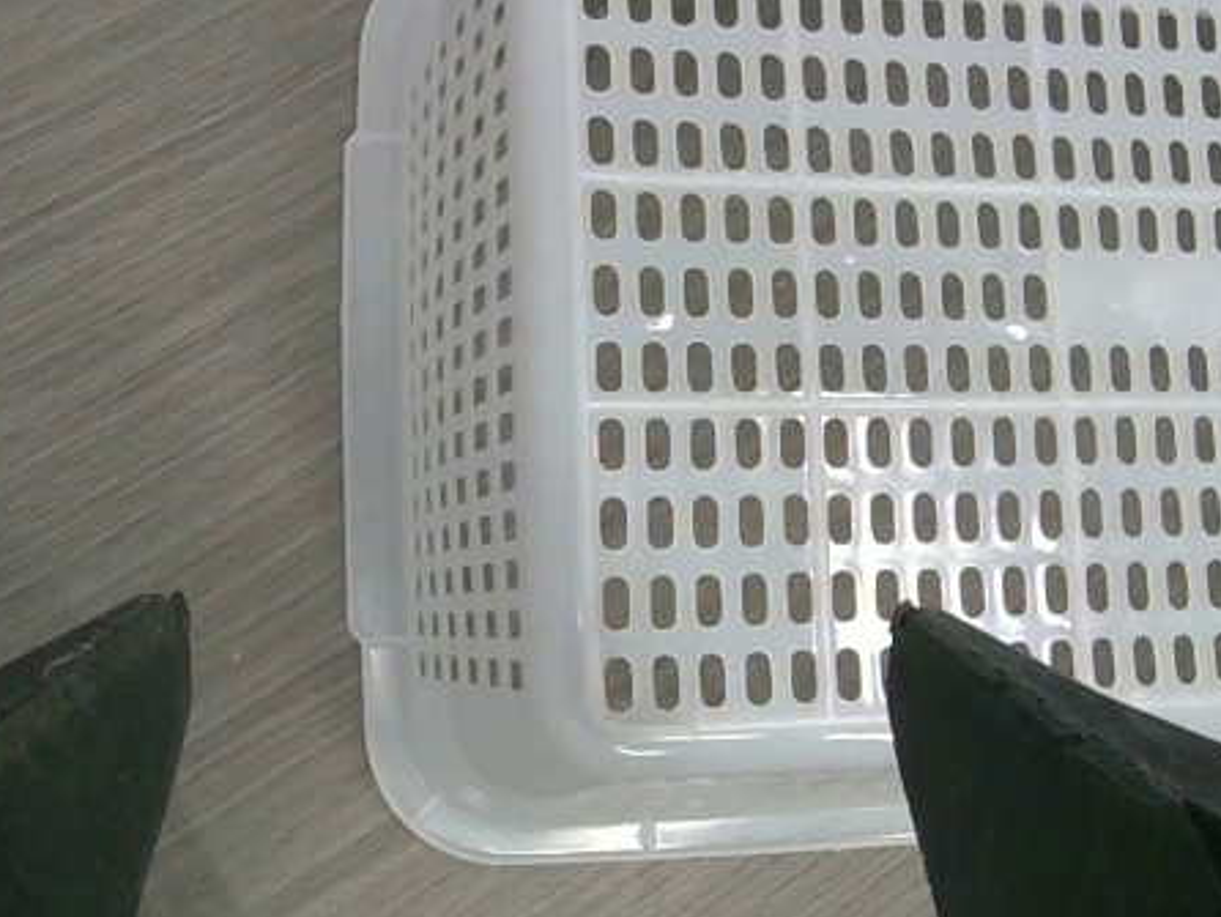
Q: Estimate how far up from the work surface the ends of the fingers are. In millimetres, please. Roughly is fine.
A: 181 millimetres.
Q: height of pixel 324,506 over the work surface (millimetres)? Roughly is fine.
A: 0 millimetres.
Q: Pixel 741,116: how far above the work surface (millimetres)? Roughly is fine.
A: 99 millimetres.
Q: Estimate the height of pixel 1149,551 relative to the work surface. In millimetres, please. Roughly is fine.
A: 101 millimetres.
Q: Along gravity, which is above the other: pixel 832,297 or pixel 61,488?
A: Pixel 832,297.
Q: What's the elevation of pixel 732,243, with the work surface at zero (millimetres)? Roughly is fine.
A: 95 millimetres.
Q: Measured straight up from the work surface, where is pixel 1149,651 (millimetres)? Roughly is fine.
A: 99 millimetres.
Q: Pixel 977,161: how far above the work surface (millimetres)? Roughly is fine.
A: 95 millimetres.
